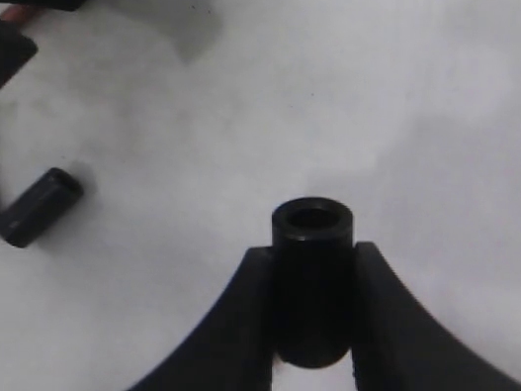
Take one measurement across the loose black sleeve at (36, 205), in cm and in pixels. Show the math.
Physical size ≈ 1.8 cm
Opposite edges: (25, 192), (52, 223)
Size in the image = sqrt((52 - 25)^2 + (223 - 192)^2) = 41 px
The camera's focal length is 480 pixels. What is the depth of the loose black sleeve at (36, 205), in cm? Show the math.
Depth = focal length * physical size / size in the image = 480 * 1.8 / 41 = 21.1 cm
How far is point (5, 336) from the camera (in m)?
0.217
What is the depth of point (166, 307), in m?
0.216
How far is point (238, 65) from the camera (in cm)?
22.2
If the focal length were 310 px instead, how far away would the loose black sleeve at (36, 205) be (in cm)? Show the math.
Depth = focal length * physical size / size in the image = 310 * 1.8 / 41 = 13.6 cm
